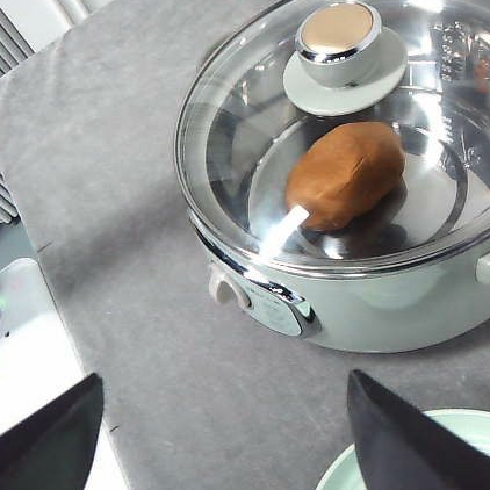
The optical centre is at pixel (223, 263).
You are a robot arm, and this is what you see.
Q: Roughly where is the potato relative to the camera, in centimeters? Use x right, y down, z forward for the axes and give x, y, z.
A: (8.7, -6.5, 34.8)
